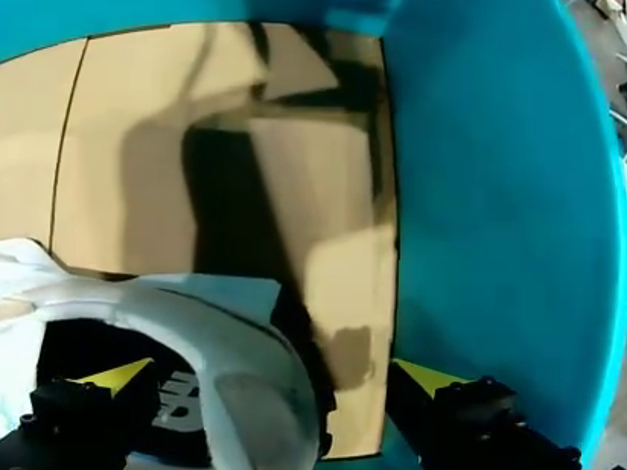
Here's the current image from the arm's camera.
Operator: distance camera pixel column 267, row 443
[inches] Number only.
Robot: 2.5
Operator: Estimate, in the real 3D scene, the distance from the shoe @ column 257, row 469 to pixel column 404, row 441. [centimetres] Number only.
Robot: 13.0
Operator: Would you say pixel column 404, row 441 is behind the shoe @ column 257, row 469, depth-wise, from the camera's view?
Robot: Yes.
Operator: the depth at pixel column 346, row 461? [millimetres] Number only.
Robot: 165
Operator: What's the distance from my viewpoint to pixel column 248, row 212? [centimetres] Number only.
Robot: 17.2
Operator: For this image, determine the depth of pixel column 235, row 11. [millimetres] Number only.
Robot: 169
